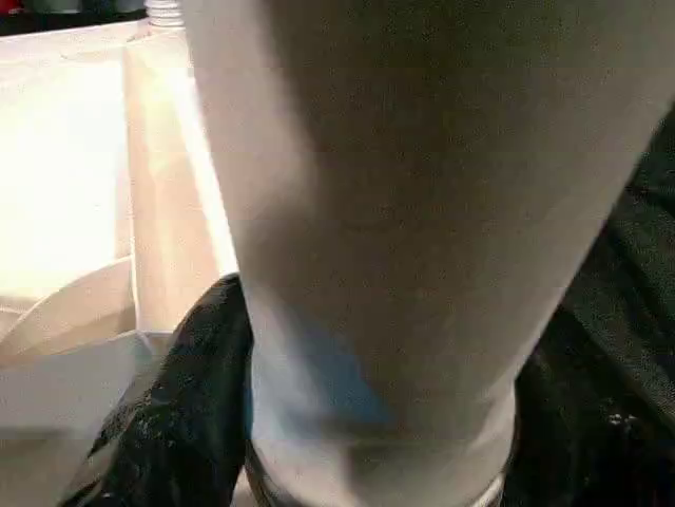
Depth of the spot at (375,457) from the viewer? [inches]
2.8 inches.
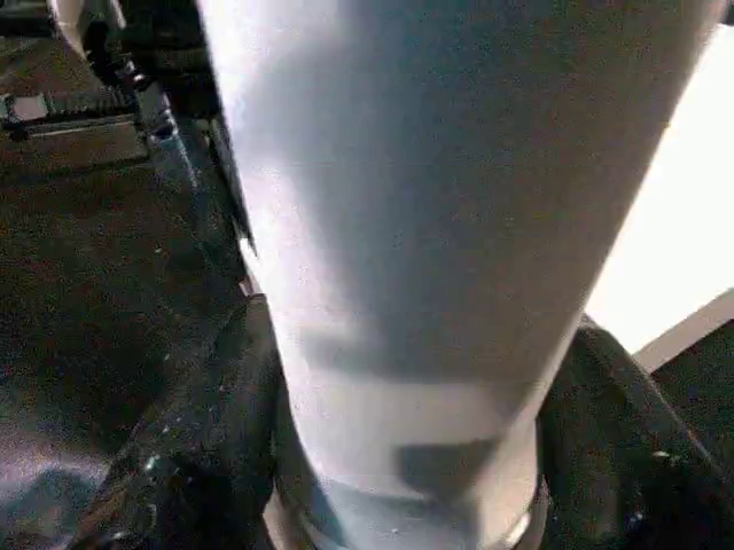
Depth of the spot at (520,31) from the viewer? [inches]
1.4 inches.
